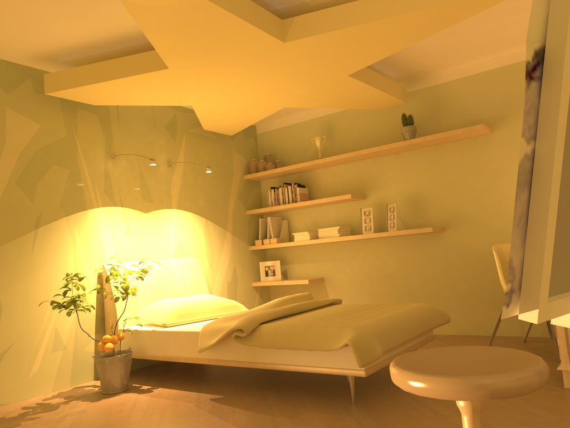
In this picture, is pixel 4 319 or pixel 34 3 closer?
pixel 34 3

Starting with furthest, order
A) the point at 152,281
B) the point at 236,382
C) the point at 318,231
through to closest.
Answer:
1. the point at 318,231
2. the point at 152,281
3. the point at 236,382

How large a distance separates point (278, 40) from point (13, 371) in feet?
9.24

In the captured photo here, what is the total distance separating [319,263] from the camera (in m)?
5.30

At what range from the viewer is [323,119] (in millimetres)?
5318

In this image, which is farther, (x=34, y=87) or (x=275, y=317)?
(x=34, y=87)

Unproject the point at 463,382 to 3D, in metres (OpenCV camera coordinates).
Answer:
(0.36, 0.34, 0.99)

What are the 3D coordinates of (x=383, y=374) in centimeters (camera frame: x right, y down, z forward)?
(65, 106, 327)

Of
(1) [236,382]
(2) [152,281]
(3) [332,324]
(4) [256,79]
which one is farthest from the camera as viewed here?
(2) [152,281]

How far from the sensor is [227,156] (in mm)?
5384

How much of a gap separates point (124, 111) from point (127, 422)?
2.68 meters

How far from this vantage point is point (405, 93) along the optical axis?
460 centimetres

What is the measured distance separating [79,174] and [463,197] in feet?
10.8

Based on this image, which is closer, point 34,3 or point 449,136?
point 34,3

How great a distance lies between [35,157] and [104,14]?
125 centimetres

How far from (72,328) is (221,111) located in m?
2.15

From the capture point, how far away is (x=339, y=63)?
11.5 feet

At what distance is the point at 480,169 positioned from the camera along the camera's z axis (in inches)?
171

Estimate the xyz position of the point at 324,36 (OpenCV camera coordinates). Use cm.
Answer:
(25, -109, 305)

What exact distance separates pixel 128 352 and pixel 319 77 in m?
2.47

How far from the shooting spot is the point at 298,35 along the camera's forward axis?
306 cm

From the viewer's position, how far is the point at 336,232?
192 inches

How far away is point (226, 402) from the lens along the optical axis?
2.93 meters
